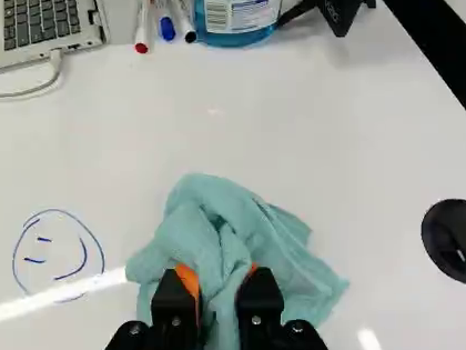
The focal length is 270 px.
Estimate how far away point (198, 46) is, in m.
0.352
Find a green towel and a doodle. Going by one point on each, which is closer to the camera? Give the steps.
Green towel: pixel (241, 222), depth ≈ 15.6 cm
Doodle: pixel (58, 256), depth ≈ 26.7 cm
Compare the depths: 15.6 < 26.7
Closer: green towel
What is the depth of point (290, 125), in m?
0.313
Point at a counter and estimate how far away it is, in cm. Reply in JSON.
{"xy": [352, 148], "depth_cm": 30.3}
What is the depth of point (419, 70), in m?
0.337
